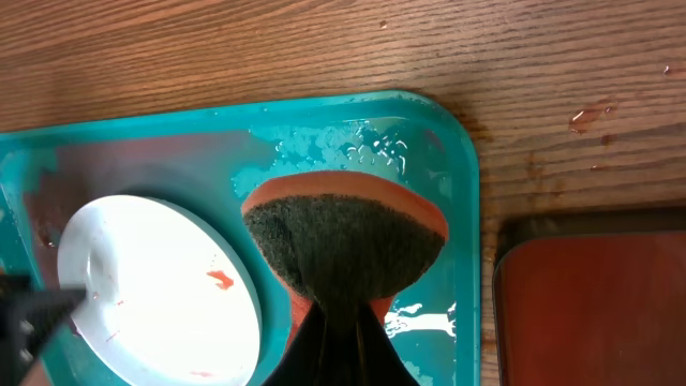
Q1. Depth to the spot at pixel (423, 52), please.
A1. 18.8 centimeters.

Q2. what's the real distance the spot at pixel (423, 52) to the spot at pixel (341, 73)
A2. 4.8 centimeters.

Q3. Which of the spot at pixel (38, 305) and the spot at pixel (481, 132) is at the greater distance from the camera?
A3. The spot at pixel (38, 305).

Q4. depth of the spot at pixel (267, 285)
A4. 26.0 centimeters.

